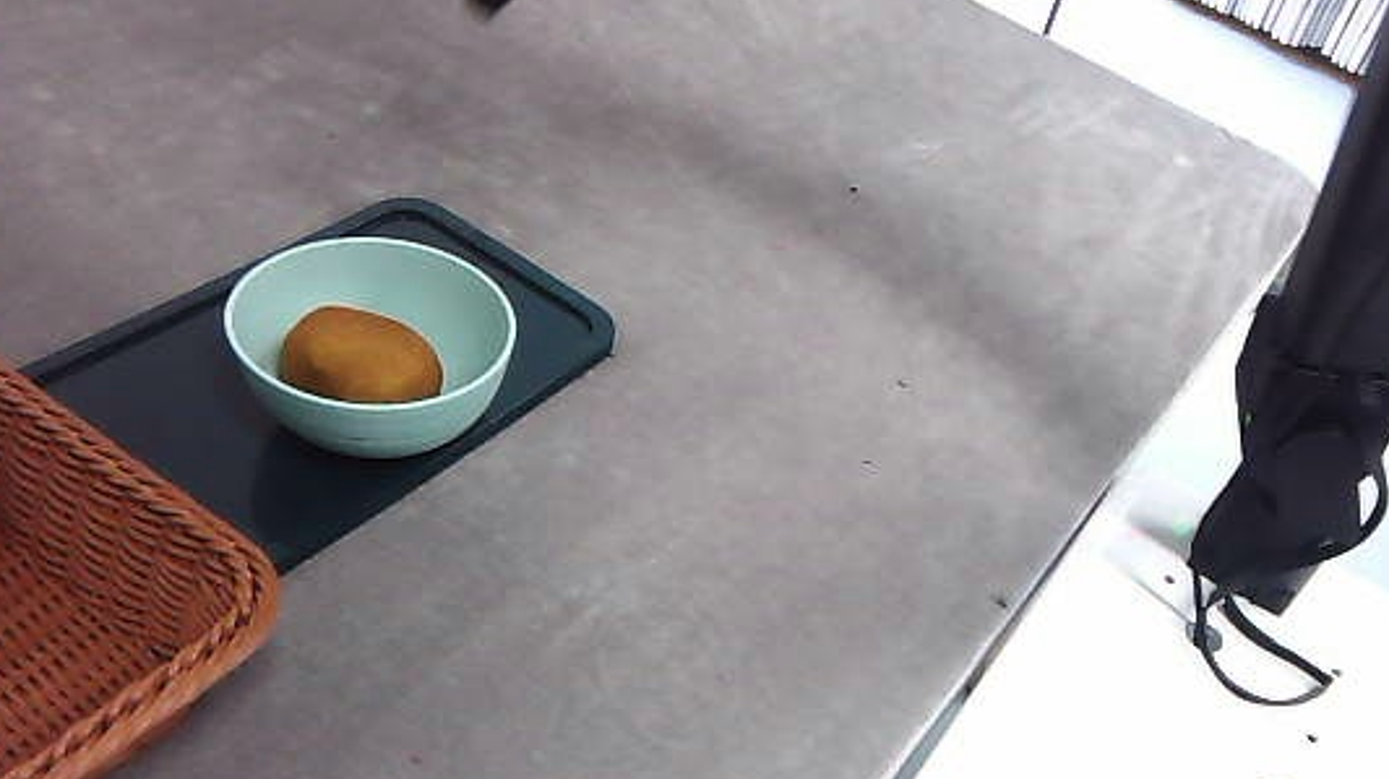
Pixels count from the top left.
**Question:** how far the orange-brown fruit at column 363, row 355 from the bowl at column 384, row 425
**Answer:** 4.1 centimetres

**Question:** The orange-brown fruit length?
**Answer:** 6.7 centimetres

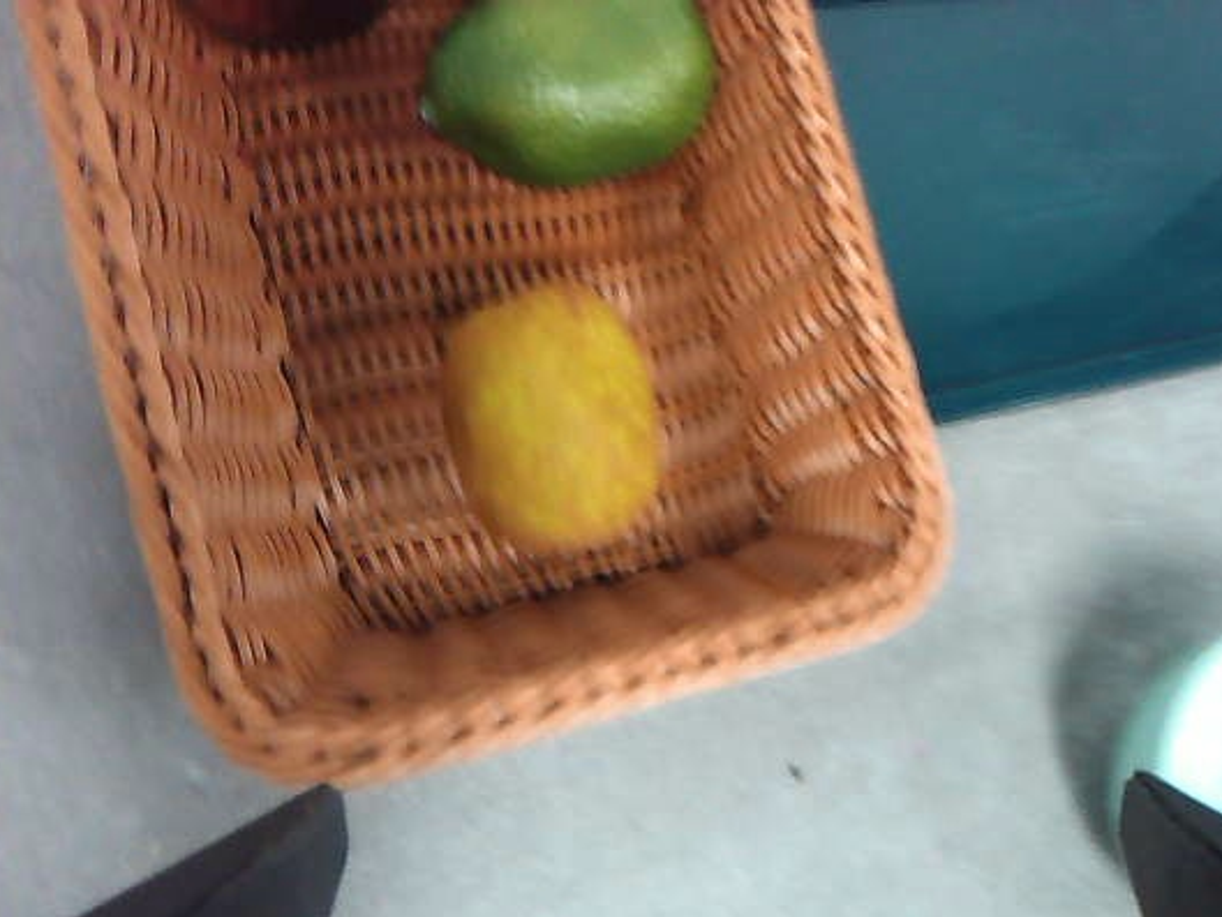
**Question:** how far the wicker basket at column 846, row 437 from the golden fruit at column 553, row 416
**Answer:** 8.3 centimetres

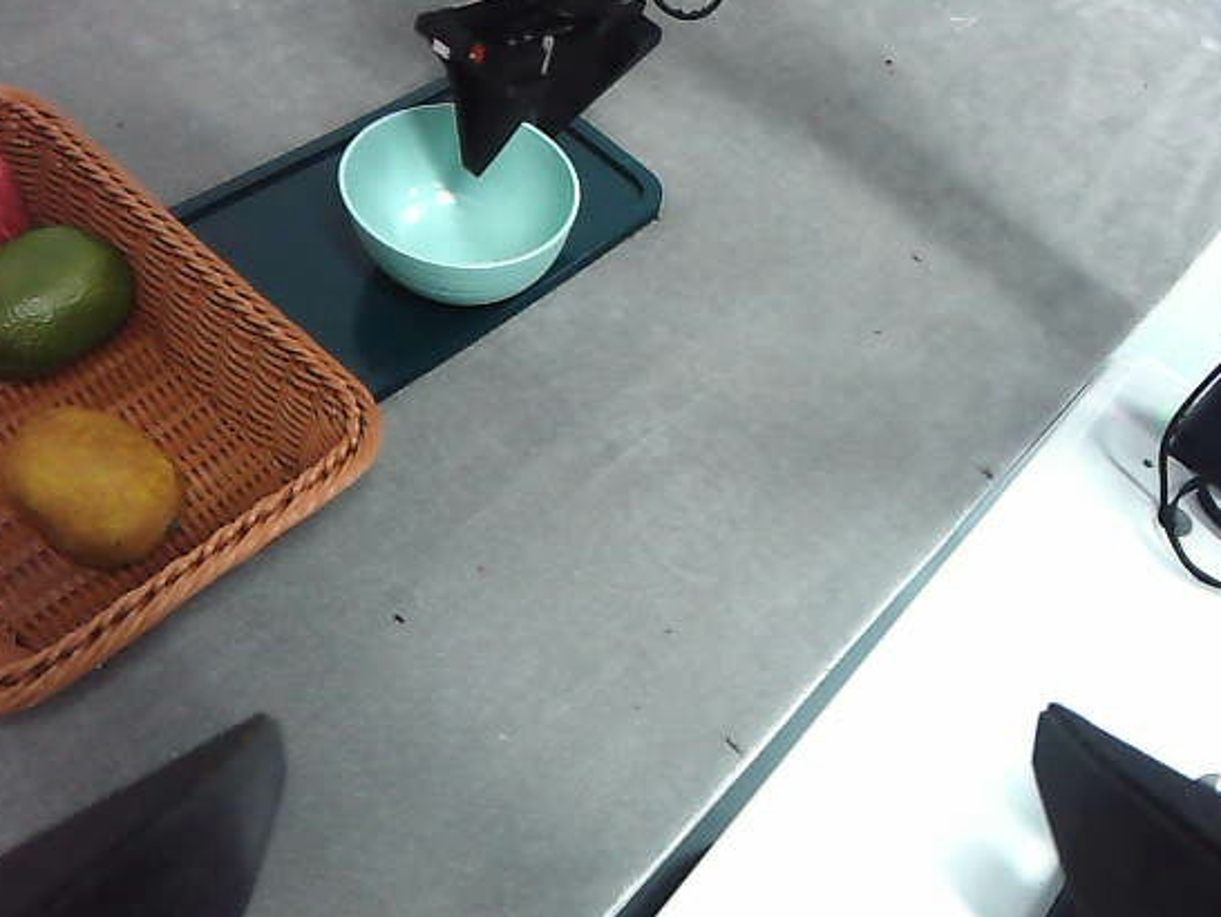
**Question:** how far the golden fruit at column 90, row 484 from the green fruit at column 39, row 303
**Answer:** 9.8 centimetres

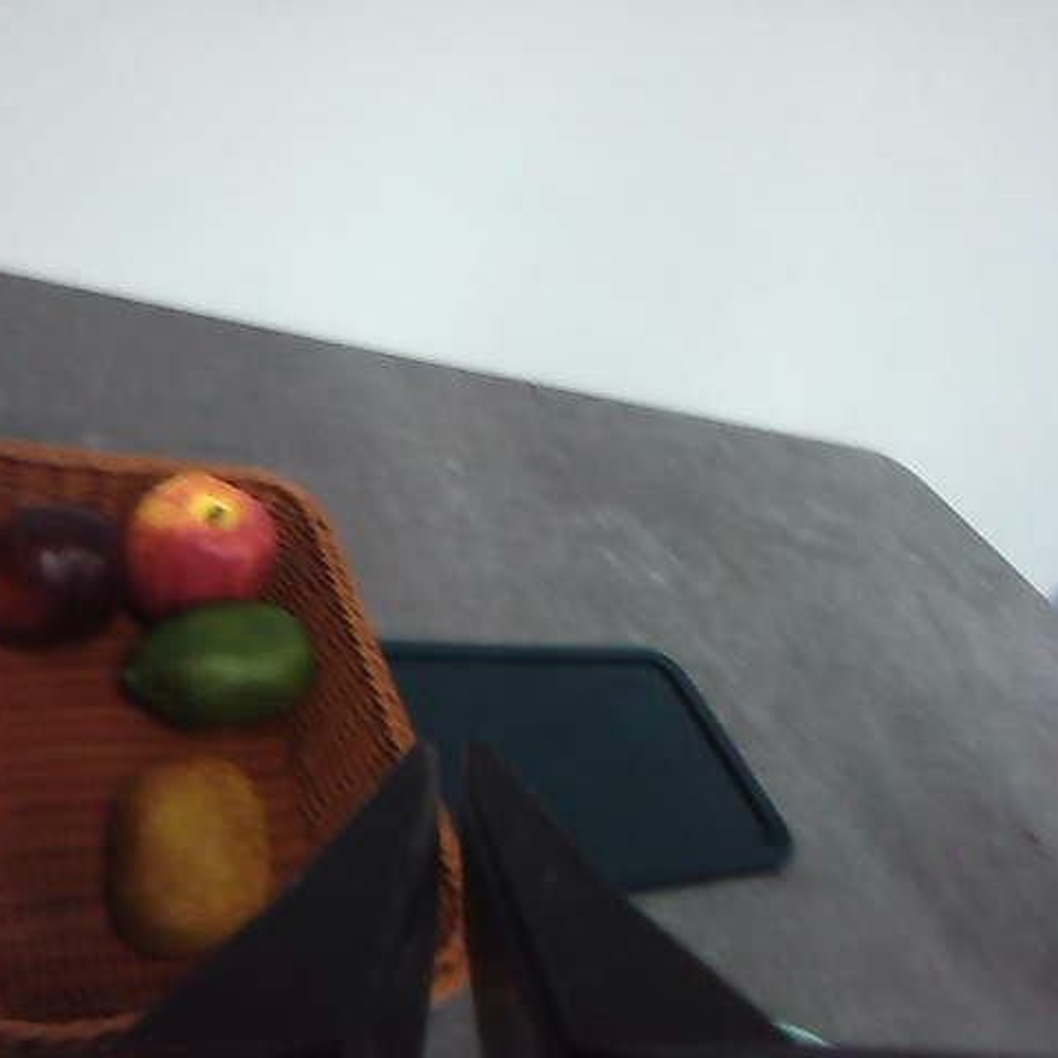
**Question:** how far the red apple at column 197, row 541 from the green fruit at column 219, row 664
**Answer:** 6.2 centimetres

